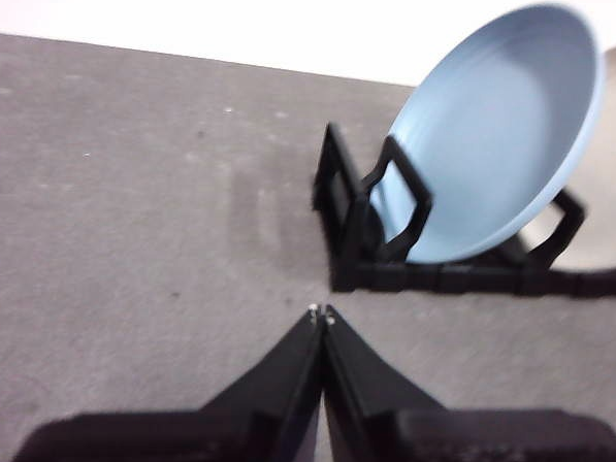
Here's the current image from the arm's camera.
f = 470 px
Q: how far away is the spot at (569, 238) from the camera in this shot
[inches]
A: That's 13.6 inches.
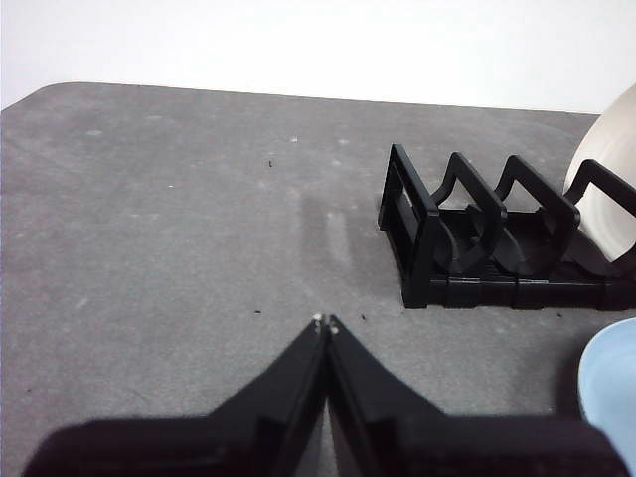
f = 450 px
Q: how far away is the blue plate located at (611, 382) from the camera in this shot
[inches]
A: That's 10.8 inches.
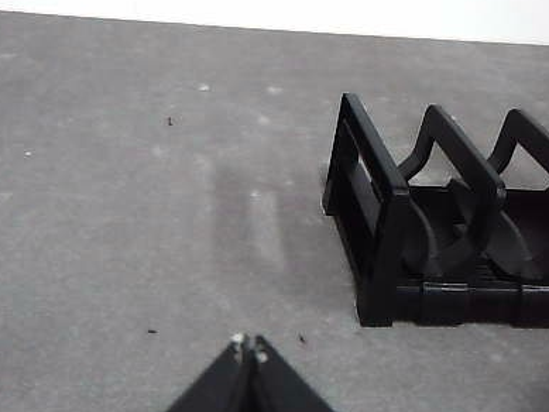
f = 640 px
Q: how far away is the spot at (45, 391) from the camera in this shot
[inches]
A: That's 10.3 inches.
